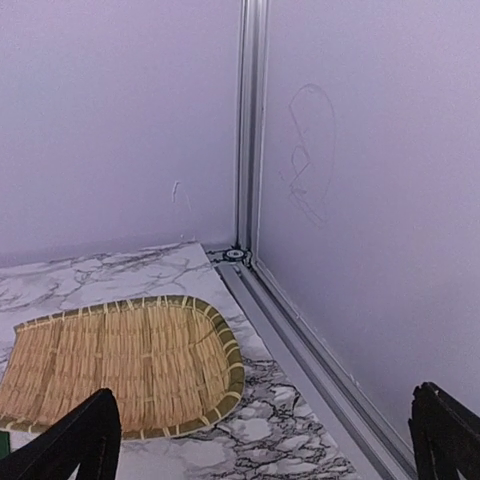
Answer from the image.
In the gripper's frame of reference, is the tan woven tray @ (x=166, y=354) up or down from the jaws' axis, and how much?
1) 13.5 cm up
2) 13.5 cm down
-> 2) 13.5 cm down
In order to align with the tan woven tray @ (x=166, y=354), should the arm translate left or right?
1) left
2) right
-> 1) left
